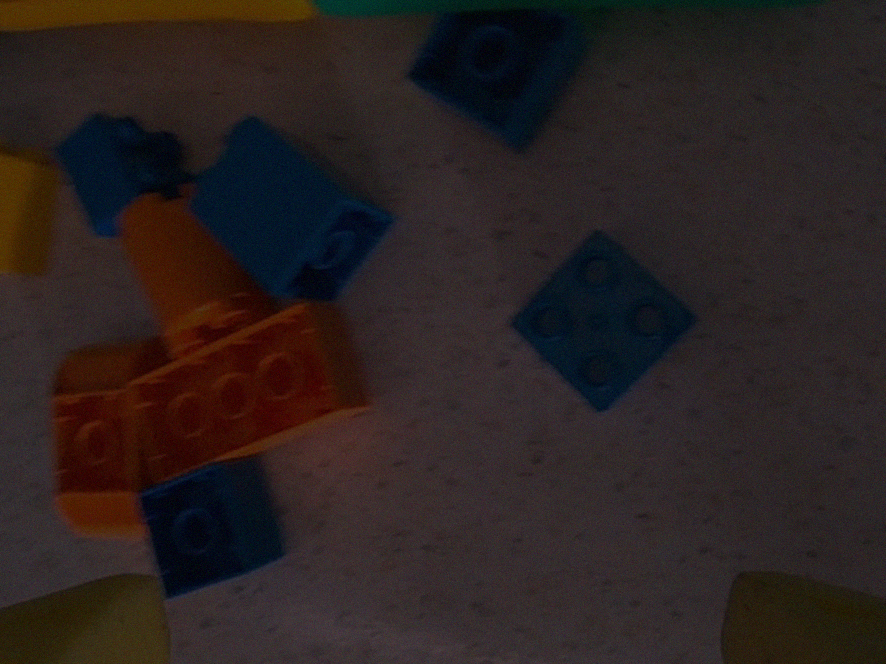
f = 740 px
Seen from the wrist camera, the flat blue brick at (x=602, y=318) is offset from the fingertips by 3.8 cm to the right.
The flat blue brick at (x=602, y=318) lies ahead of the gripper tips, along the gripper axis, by 8.8 cm.
